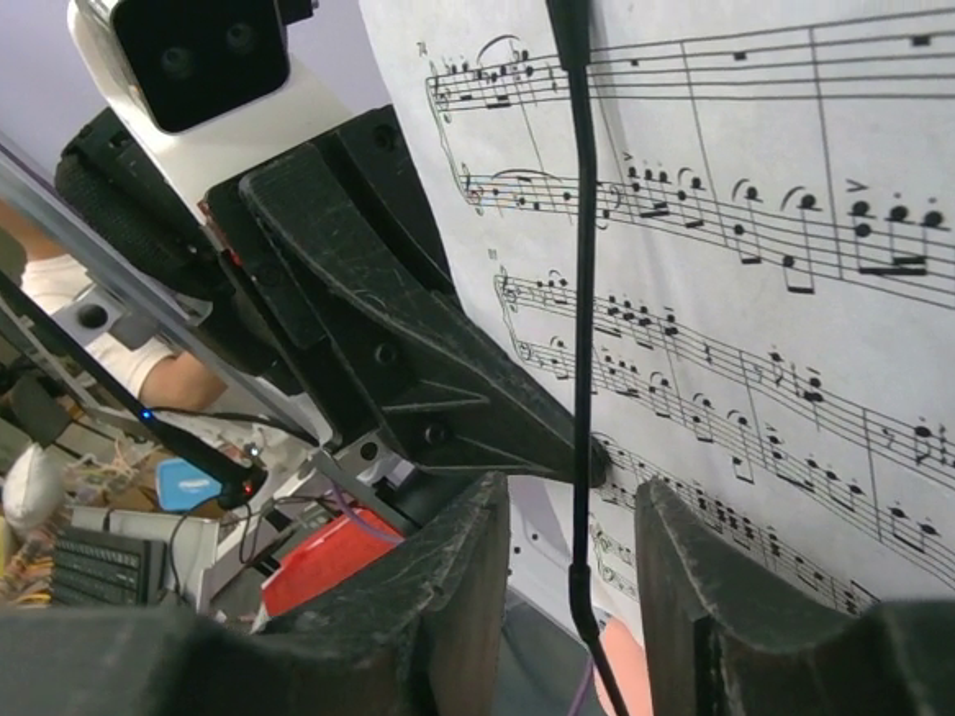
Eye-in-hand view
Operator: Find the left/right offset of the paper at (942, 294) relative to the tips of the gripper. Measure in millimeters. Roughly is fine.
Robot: right: 39
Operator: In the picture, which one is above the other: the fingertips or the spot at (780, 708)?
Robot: the fingertips
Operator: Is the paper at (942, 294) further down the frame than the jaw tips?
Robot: no
